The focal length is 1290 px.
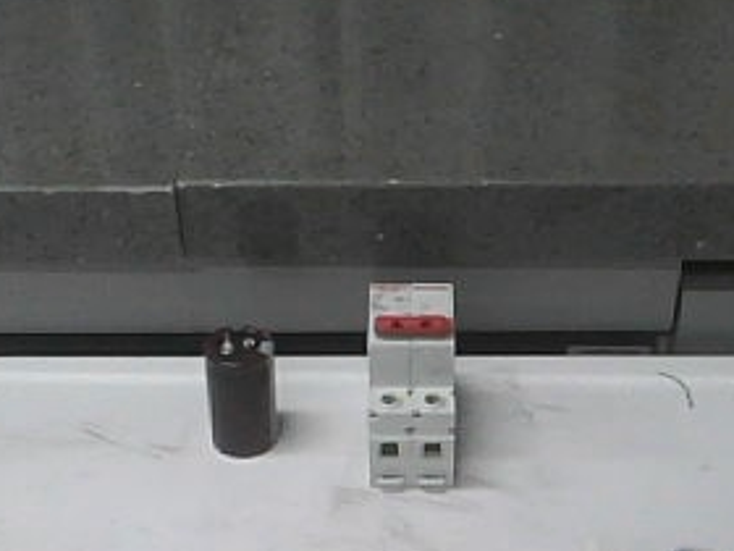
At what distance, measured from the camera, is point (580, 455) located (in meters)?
0.56

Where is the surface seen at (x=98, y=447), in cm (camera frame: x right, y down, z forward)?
(-12.0, 7.6, 56.6)

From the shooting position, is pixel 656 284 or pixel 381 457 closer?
pixel 381 457

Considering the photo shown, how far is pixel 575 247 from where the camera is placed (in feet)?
1.89

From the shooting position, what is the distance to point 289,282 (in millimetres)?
603

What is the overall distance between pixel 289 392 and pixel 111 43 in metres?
0.24

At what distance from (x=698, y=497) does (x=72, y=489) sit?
261 mm

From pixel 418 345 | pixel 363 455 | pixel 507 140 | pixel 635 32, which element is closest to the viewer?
pixel 418 345

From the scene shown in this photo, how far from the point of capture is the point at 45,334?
62.2cm

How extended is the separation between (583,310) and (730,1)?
225 mm

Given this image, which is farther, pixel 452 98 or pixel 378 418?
pixel 452 98

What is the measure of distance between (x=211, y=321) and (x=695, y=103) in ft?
0.82

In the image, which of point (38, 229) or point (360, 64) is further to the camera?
point (360, 64)

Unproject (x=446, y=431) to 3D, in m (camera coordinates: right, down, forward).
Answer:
(0.032, 0.063, 0.520)

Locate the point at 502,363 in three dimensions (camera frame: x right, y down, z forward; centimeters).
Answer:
(6.4, 4.2, 61.2)

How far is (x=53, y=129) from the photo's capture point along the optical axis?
2.030ft

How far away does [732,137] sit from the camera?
589 millimetres

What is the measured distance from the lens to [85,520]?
0.53 meters

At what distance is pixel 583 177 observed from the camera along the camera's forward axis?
0.56 metres

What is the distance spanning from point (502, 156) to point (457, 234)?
4.1cm

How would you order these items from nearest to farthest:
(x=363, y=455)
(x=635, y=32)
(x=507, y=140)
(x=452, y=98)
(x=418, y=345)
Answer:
(x=418, y=345) → (x=363, y=455) → (x=507, y=140) → (x=452, y=98) → (x=635, y=32)

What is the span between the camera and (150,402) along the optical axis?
1.946 ft

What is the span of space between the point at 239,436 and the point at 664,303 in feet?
0.68
